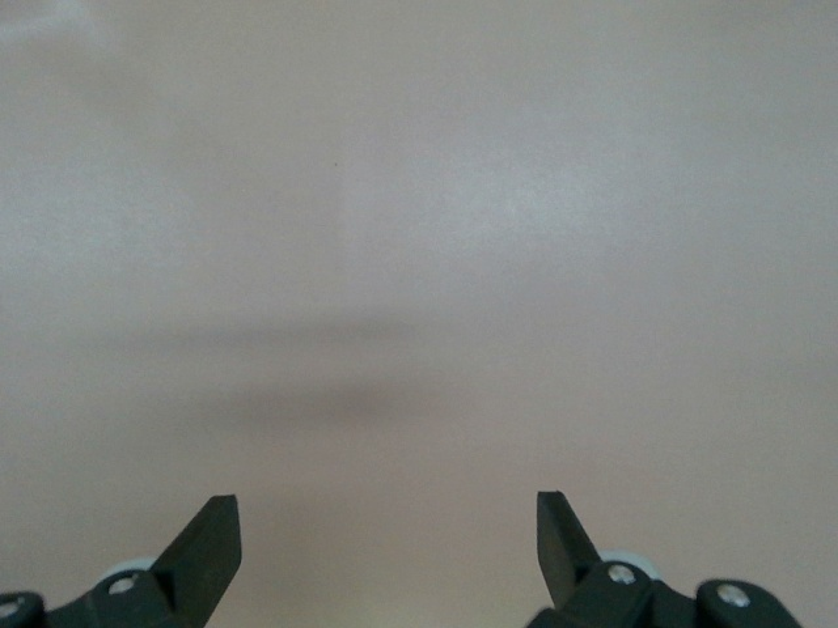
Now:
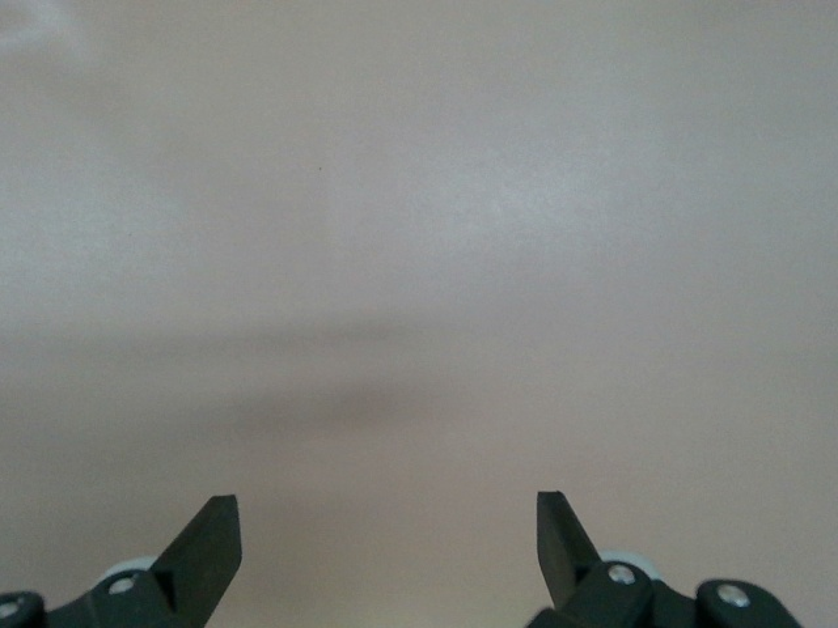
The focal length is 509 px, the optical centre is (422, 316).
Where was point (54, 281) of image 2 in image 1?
[65, 271]
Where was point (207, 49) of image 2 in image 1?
[225, 41]
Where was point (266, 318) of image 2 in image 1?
[277, 313]
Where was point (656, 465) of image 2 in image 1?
[663, 469]
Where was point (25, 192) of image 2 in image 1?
[39, 181]
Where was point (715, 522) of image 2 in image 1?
[721, 528]
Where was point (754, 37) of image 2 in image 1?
[775, 43]
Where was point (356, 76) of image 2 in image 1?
[374, 72]
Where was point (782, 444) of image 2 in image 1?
[790, 451]
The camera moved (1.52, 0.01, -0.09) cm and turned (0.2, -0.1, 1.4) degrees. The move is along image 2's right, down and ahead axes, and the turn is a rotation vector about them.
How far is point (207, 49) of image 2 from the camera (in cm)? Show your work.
Match in image 1: (225, 41)
Lens distortion: small
With the camera's turn undone = (225, 41) rotated by (-0.2, 0.1, -1.4) degrees = (220, 48)
Disparity in x = 220 - 207 = 13 px
Pixels from centre = 220 - 422 = -202 px
Depth = (focal length * move right - pixels from centre * move ahead) / disparity = (509 * 1.52 - (-202) * (-0.09)) / 13 = (773.68 - 18.18) / 13 = 755.5 / 13 = 58.1 cm
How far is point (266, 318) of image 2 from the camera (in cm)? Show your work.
Match in image 1: (277, 313)
Lens distortion: small
With the camera's turn undone = (277, 313) rotated by (-0.2, 0.1, -1.4) degrees = (278, 318)
Disparity in x = 278 - 266 = 12 px
Pixels from centre = 278 - 422 = -144 px
Depth = (focal length * move right - pixels from centre * move ahead) / disparity = (509 * 1.52 - (-144) * (-0.09)) / 12 = (773.68 - 12.96) / 12 = 760.72 / 12 = 63.4 cm
